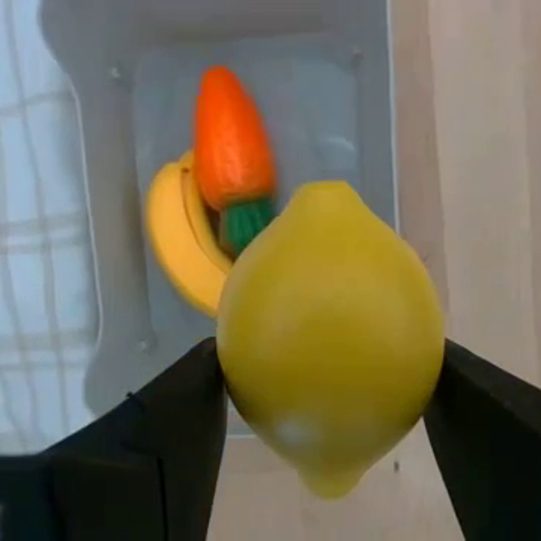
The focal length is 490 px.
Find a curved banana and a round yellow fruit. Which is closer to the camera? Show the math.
Curved banana: pixel (194, 268), depth ≈ 22.9 cm
Round yellow fruit: pixel (328, 314), depth ≈ 7.7 cm
Comparison: 7.7 < 22.9
Closer: round yellow fruit
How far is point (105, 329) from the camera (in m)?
0.228
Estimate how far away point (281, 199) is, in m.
0.262
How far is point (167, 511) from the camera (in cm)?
6.2
